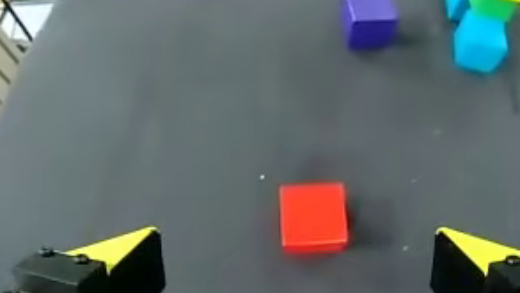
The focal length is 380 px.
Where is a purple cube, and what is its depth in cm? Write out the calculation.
Location: (368, 4)
Edge pixels: (343, 17), (396, 17)
Size in the image = 396 - 343 = 53 px
Actual size ≈ 3.5 cm
Distance = focal length × actual size / size in the image = 380 × 3.5 / 53 = 25.1 cm
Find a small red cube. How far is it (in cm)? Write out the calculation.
Location: (313, 208)
Edge pixels: (315, 183), (315, 253)
Size in the image = 253 - 183 = 70 px
Actual size ≈ 3.3 cm
Distance = focal length × actual size / size in the image = 380 × 3.3 / 70 = 17.9 cm
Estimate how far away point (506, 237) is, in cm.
19.6
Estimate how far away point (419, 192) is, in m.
0.209
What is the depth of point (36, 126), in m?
0.214
